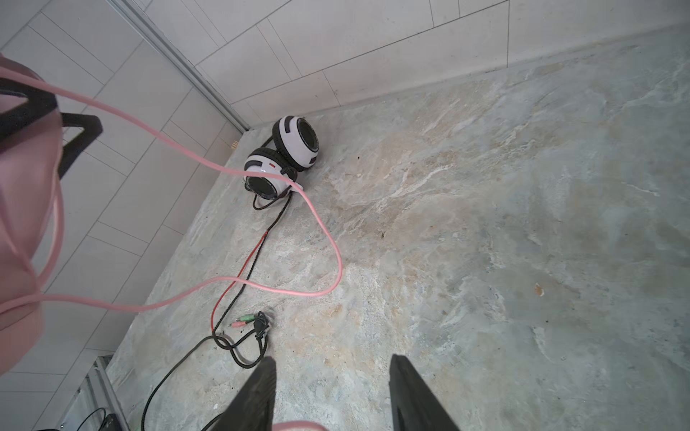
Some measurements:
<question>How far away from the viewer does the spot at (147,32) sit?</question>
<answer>607mm.</answer>
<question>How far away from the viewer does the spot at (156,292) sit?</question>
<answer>621mm.</answer>
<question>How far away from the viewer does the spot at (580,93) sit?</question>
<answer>292mm.</answer>
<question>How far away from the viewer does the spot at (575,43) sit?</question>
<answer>334mm.</answer>
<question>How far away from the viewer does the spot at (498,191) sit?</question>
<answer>290mm.</answer>
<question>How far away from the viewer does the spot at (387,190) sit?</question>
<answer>378mm.</answer>
